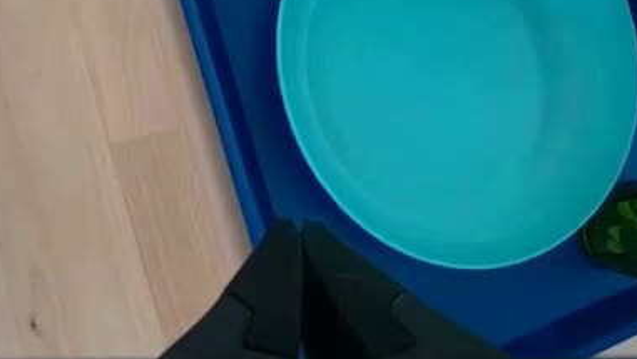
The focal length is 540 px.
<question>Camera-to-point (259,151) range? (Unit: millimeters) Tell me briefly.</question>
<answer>By my estimate, point (259,151) is 323 mm from the camera.</answer>
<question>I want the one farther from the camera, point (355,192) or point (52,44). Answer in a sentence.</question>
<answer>Comparing how far point (355,192) and point (52,44) are from the camera, the farther is point (355,192).</answer>
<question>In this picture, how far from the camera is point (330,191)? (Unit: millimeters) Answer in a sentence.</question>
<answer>Seen from the camera, point (330,191) lies at a depth of 304 mm.</answer>
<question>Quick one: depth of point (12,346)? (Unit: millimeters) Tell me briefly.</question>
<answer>The distance from the camera to point (12,346) is 273 mm.</answer>
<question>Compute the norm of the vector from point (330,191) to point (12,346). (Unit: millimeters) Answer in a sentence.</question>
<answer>A string stretched from point (330,191) to point (12,346) would measure 191 mm.</answer>
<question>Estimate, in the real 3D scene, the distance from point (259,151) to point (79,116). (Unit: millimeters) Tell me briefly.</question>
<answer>The 3D distance between point (259,151) and point (79,116) comes to 106 mm.</answer>
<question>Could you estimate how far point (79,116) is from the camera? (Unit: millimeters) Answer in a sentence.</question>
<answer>In this image, the depth of point (79,116) is roughly 286 mm.</answer>
